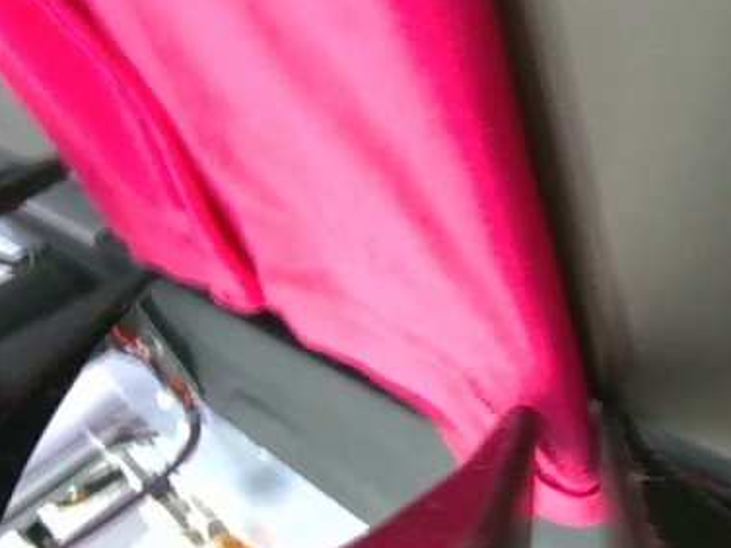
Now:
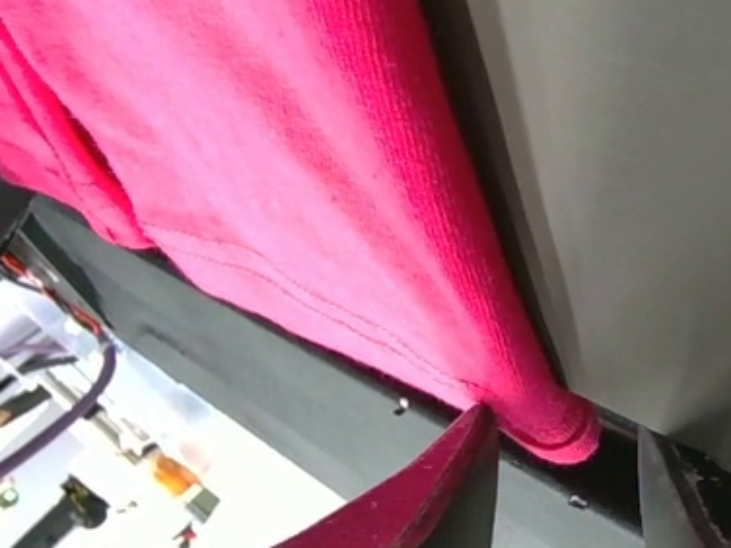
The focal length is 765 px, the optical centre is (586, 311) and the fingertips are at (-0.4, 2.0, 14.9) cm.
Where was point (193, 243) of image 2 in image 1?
[304, 296]
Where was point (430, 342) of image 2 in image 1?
[499, 376]
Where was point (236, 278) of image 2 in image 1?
[337, 327]
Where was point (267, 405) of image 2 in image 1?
[344, 460]
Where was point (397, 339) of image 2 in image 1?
[473, 375]
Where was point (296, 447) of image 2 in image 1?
[365, 502]
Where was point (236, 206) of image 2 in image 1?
[346, 263]
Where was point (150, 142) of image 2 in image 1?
[279, 210]
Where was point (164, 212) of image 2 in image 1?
[283, 269]
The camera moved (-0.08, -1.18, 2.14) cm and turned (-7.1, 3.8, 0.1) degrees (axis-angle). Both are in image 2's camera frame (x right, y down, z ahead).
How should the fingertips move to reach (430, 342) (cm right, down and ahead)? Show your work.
In image 1: (499, 376)
Lens distortion: small
Without the rotation = (499, 376) rotated by (7.1, -3.8, -0.1) degrees = (447, 281)
Shift in y = 281 − 342 = -61 px
Pixels from centre = 281 − 311 = -30 px
Depth = (focal length × move down − pixels from centre × move ahead) / shift = (765 × (-1.18) − (-30) × 2.14) / (-61) = (-902.7 − (-64.2)) / (-61) = -838.5 / (-61) = 13.7 cm
Right of the camera = (x − centre x) × depth / focal length = (430 − 586) × 13.7 / 765 = -2.8 cm
Down from the camera = (y − centre y) × depth / focal length = (342 − 311) × 13.7 / 765 = 0.6 cm
Offset = (right, down, depth) − fingertips = (-2.8, 0.6, 13.7) − (-0.4, 2.0, 14.9) = (-2.4, -1.4, -1.2) cm
Would the fingertips close on that exact spot? maybe
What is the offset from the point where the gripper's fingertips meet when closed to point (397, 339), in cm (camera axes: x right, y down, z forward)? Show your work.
In image 1: (473, 375)
Lens distortion: small
Without the rotation = (473, 375) rotated by (7.1, -3.8, -0.1) degrees = (421, 280)
Shift in y = 280 − 339 = -59 px
Pixels from centre = 280 − 311 = -31 px
Depth = (focal length × move down − pixels from centre × move ahead) / shift = (765 × (-1.18) − (-31) × 2.14) / (-59) = (-902.7 − (-66.34)) / (-59) = -836.36 / (-59) = 14.2 cm
Right of the camera = (x − centre x) × depth / focal length = (397 − 586) × 14.2 / 765 = -3.5 cm
Down from the camera = (y − centre y) × depth / focal length = (339 − 311) × 14.2 / 765 = 0.5 cm
Offset = (right, down, depth) − fingertips = (-3.5, 0.5, 14.2) − (-0.4, 2.0, 14.9) = (-3.1, -1.5, -0.7) cm
Would the fingertips close on that exact spot? maybe
